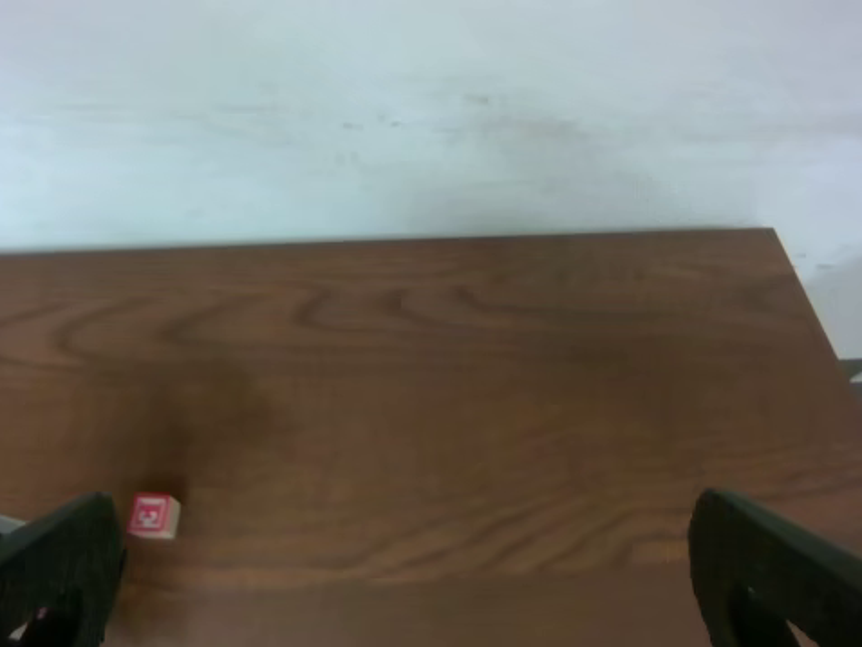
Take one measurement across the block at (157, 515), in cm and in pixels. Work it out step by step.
True span ~ 3.6 cm
Opposite edges: (131, 515), (178, 515)
Span in the image = 178 - 131 = 47 px
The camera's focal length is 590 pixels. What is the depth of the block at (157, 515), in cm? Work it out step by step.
Distance = focal length * true span / span in the image = 590 * 3.6 / 47 = 45.2 cm
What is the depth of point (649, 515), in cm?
51.8
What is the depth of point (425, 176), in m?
0.613
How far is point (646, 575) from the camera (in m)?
0.493
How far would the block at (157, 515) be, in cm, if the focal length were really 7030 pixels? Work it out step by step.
Distance = focal length * true span / span in the image = 7030 * 3.6 / 47 = 538.5 cm
